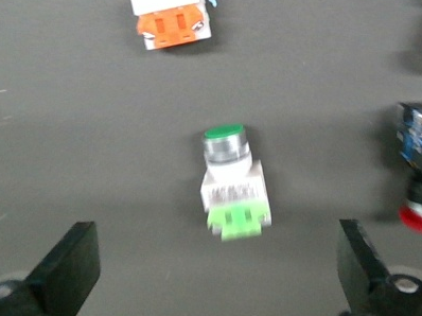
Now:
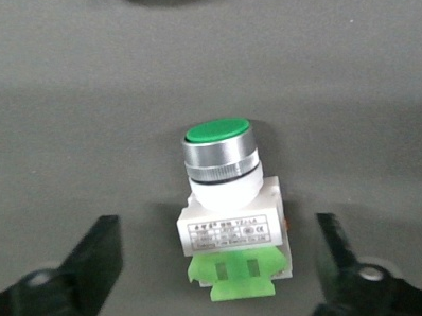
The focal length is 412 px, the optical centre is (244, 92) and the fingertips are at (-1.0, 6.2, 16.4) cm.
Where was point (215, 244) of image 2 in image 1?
[224, 200]
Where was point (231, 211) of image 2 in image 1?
[234, 180]
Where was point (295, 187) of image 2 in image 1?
[271, 166]
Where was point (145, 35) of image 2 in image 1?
[175, 73]
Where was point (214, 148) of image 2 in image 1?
[223, 141]
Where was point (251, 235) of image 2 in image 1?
[246, 195]
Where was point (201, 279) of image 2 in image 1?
[215, 223]
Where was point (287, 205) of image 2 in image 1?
[267, 177]
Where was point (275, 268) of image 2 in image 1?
[260, 214]
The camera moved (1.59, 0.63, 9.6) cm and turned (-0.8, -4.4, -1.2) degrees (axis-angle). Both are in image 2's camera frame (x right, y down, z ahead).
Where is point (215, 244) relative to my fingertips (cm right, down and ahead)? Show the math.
Match in image 1: (224, 200)
Lens distortion: small
Corrected for the turn = (224, 200) rotated by (0.8, 4.4, 1.2) degrees = (253, 194)
Disparity in y = 194 - 244 = -50 px
Pixels from centre = 194 - 92 = 102 px
Depth = (focal length * move down - pixels from centre * move ahead) / disparity = (412 * 0.63 - 102 * 9.6) / (-50) = (259.56 - 979.2) / (-50) = -719.64 / (-50) = 14.4 cm
Right of the camera = (x - centre x) * depth / focal length = (215 - 244) * 14.4 / 412 = -1.0 cm
Down from the camera = (y - centre y) * depth / focal length = (244 - 92) * 14.4 / 412 = 5.3 cm
Offset = (right, down, depth) - fingertips = (-1.0, 5.3, 14.4) - (-1.0, 6.2, 16.4) = (0.0, -0.9, -2.0) cm
If I closed now, would that point be between the fingertips? maybe
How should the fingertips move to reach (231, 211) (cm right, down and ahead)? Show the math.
Match in image 1: (234, 180)
Lens distortion: small
Corrected for the turn = (234, 180) rotated by (0.8, 4.4, 1.2) degrees = (264, 174)
Disparity in y = 174 - 211 = -37 px
Pixels from centre = 174 - 92 = 82 px
Depth = (focal length * move down - pixels from centre * move ahead) / disparity = (412 * 0.63 - 82 * 9.6) / (-37) = (259.56 - 787.2) / (-37) = -527.64 / (-37) = 14.3 cm
Right of the camera = (x - centre x) * depth / focal length = (231 - 244) * 14.3 / 412 = -0.5 cm
Down from the camera = (y - centre y) * depth / focal length = (211 - 92) * 14.3 / 412 = 4.1 cm
Offset = (right, down, depth) - fingertips = (-0.5, 4.1, 14.3) - (-1.0, 6.2, 16.4) = (0.5, -2.1, -2.1) cm
If I closed now, would that point be between the fingertips? no
